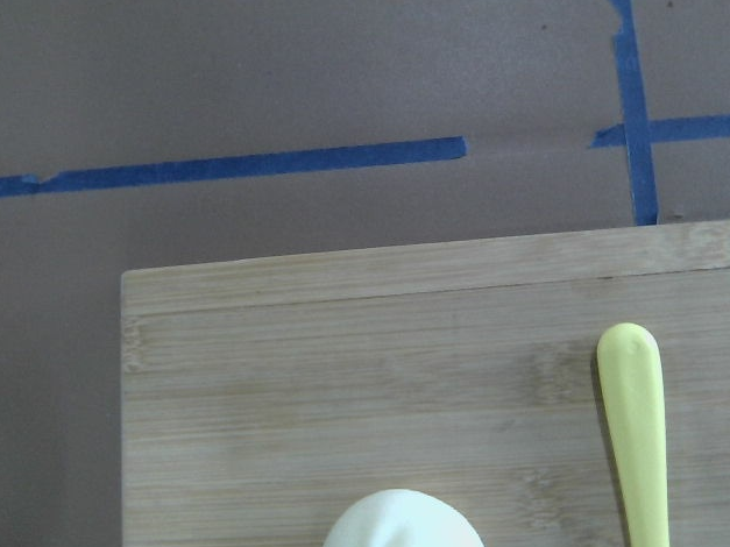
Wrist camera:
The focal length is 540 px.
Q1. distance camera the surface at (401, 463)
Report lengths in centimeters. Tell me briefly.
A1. Along the camera's viewing axis, the surface at (401, 463) is 20.4 cm out.

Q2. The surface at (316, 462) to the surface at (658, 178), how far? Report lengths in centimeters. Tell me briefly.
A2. Straight-line distance, the surface at (316, 462) to the surface at (658, 178): 18.2 cm.

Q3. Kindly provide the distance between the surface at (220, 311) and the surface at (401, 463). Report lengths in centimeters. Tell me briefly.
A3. The 3D distance between the surface at (220, 311) and the surface at (401, 463) comes to 9.3 cm.

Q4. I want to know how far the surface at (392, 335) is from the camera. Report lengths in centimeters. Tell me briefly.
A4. Relative to the camera, the surface at (392, 335) sits at a depth of 21.0 cm.

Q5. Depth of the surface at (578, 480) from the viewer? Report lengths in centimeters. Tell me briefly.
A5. The camera sees the surface at (578, 480) at a depth of 19.8 cm.

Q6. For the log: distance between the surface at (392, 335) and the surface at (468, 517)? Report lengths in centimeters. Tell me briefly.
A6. The distance from the surface at (392, 335) to the surface at (468, 517) is 7.3 cm.

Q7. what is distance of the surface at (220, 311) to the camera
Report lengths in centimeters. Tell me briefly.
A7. The camera is separated from the surface at (220, 311) by 21.8 cm.

